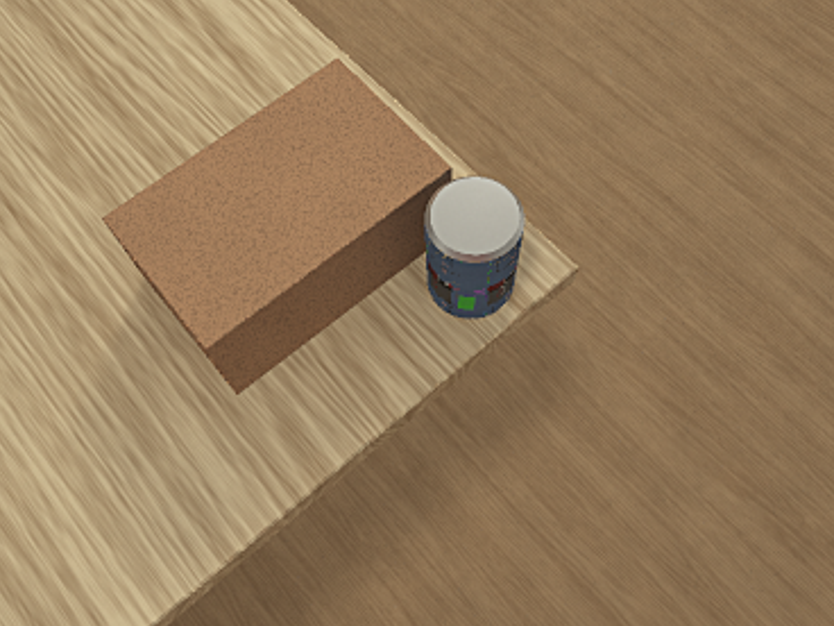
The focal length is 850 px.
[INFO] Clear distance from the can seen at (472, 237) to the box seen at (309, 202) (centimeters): 1.0 centimeters
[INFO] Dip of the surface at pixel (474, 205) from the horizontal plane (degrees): 0°
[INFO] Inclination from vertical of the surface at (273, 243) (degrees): 90°
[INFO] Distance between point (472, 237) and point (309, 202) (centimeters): 12.9 centimeters
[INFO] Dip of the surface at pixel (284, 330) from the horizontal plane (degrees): 90°
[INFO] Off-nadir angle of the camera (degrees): 24°
